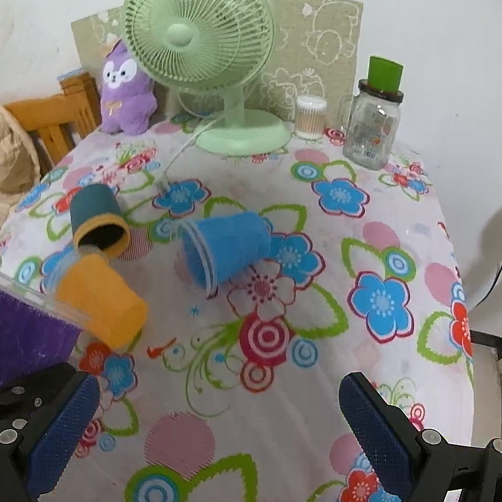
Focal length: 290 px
Scanning the photo from top to bottom, which of the purple plush toy or the blue cup at [225, 253] would you reach first?
a. the blue cup
b. the purple plush toy
-> b
In the camera image, which way should you move to go from the green lid toward the orange cup at [103, 299], right or left?
a. right
b. left
-> b
After rotating the picture half a turn, is the orange cup at [103, 299] on the right or left of the green lid?
a. right
b. left
-> a
If depth is the z coordinate along the optical axis, pointing away from the lens, is the depth of the green desk fan lower than that of the purple plush toy?
a. yes
b. no
-> a
If this photo were rotated 90 degrees counterclockwise, would the purple plush toy end up nearer the bottom or top?
a. bottom
b. top
-> a
If this camera image were flipped horizontally twice, which side of the purple plush toy would the blue cup at [225, 253] be on: right or left?
a. left
b. right
-> b
